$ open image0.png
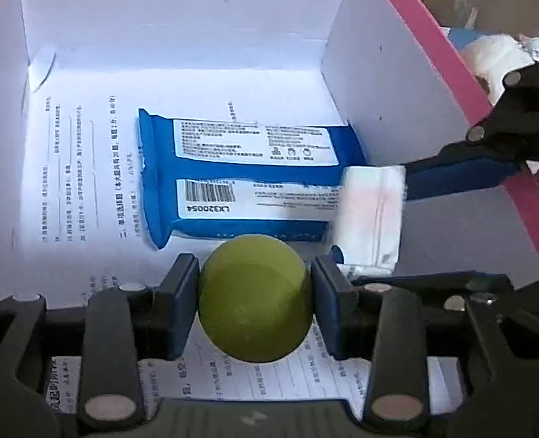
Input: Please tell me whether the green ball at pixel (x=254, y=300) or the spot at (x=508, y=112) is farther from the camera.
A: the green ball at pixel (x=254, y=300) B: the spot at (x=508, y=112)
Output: B
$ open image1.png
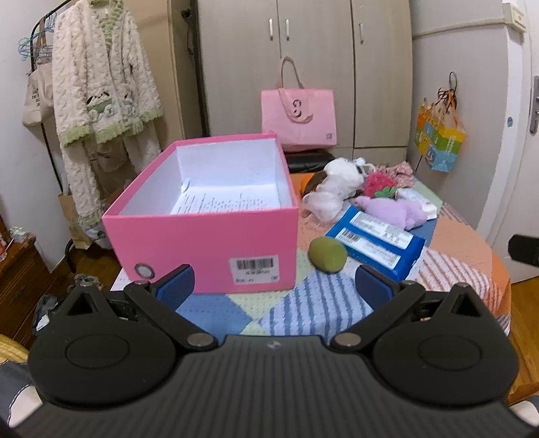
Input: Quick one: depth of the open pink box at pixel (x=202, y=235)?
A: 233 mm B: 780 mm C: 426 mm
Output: A
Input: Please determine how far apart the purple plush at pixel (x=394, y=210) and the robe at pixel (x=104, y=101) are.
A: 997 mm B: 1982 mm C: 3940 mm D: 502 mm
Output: A
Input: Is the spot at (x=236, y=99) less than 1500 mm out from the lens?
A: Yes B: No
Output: A
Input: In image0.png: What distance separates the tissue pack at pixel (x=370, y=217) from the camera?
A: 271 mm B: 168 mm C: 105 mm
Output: B
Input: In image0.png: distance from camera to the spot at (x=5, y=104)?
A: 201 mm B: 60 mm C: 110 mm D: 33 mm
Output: A
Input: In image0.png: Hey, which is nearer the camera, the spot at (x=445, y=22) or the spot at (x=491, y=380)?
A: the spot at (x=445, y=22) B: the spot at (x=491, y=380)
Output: B
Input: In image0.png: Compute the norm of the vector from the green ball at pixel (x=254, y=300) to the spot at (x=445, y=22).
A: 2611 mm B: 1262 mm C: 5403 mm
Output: B
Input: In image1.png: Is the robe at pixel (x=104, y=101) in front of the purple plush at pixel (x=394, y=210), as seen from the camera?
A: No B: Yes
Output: A
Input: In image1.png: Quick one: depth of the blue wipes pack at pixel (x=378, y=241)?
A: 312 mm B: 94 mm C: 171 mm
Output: A
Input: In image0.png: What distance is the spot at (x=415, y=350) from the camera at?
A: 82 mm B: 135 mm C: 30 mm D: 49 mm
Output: A
